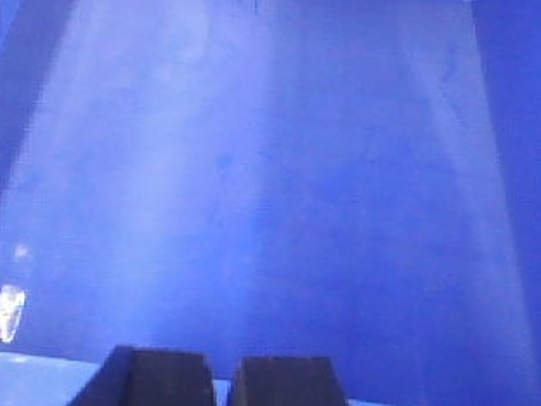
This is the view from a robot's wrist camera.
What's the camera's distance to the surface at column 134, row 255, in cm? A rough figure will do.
That's 43 cm.
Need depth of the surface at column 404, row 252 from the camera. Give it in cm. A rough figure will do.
Close to 46 cm.
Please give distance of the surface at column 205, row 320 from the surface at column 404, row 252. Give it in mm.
approx 117 mm
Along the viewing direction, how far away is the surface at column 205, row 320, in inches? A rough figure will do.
16 in.
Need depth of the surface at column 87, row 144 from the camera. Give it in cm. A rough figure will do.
About 47 cm from the camera.
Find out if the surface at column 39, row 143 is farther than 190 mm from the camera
Yes.
